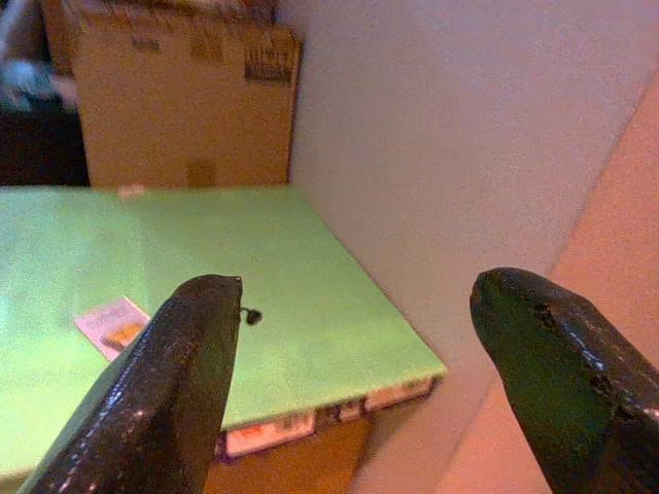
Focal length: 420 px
Q1. Depth to the point at (28,253), please. Answer in metres.
A1. About 0.498 m.

Q2. What is the distance between the camera and the point at (452,385), in metres?
A2. About 0.443 m.

Q3. Depth estimate for the point at (587,147), please. Answer in metres.
A3. About 0.298 m.

Q4. Give me the range from the camera to the point at (493,318). Answer in metres.
A4. About 0.093 m.

Q5. Which is further off, the point at (39,443) or the point at (119,259)?
A5. The point at (119,259).

Q6. How far off is the point at (160,281) from whoever took this picture, in metres?
A6. About 0.489 m.

